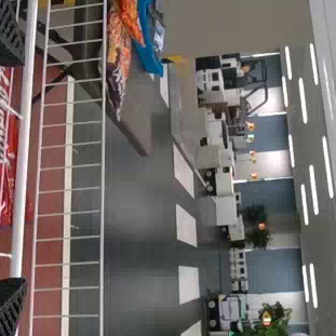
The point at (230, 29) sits 2.36 meters from the camera.
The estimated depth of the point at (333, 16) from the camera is 0.46 meters.
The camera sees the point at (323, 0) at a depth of 0.47 meters.
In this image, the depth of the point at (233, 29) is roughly 2.36 meters.
